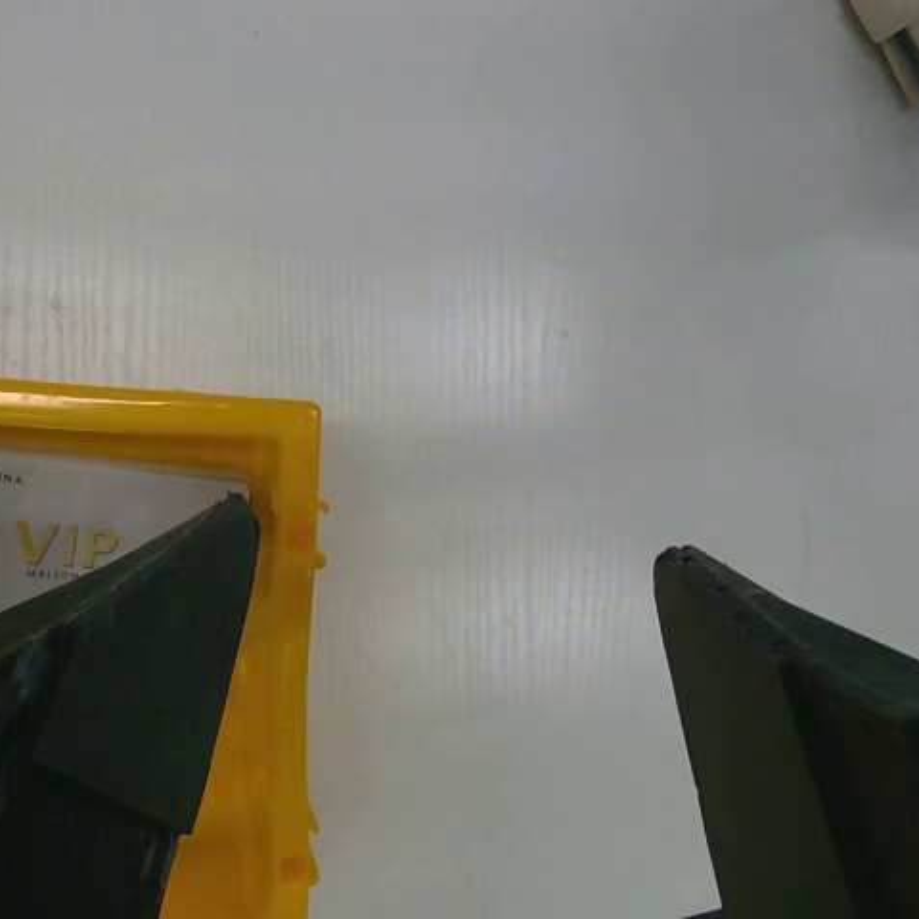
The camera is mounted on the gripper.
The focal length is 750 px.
(1) How far must the end effector move forward until its tips are level with the card seen at column 14, row 525 in centimeters? Format: JSON
Solution: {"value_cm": 4.4}
(2) To center the gripper on the card seen at column 14, row 525, go left or right? Format: JSON
Solution: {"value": "left"}
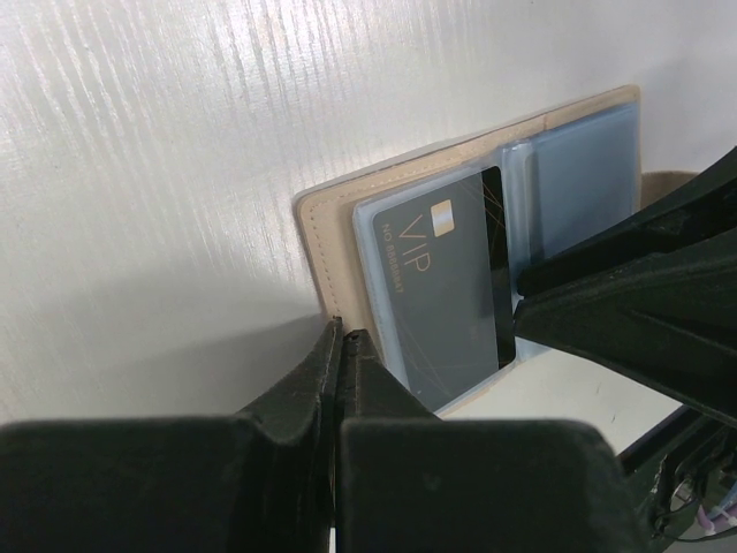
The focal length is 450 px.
(3) How far must the end effector move forward until its tips are level with the black VIP card seen at column 441, row 241 in centimeters? Format: JSON
Solution: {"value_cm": 2.8}
(4) To center the gripper on the black VIP card seen at column 441, row 241, go left or right? Format: JSON
Solution: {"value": "right"}
